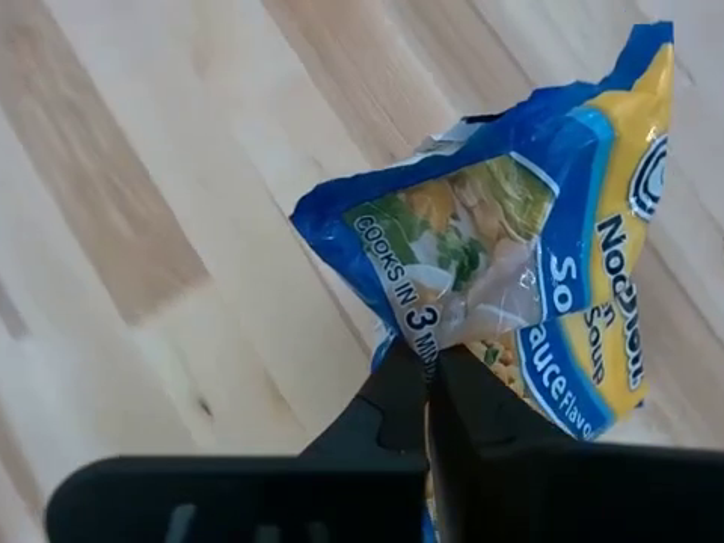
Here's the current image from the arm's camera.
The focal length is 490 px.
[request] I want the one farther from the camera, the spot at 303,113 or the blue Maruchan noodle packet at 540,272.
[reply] The spot at 303,113, it's more distant.
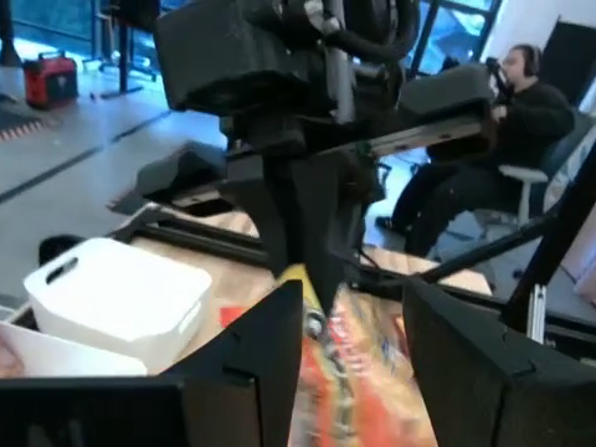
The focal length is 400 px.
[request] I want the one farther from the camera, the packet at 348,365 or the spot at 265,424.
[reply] The packet at 348,365, it's more distant.
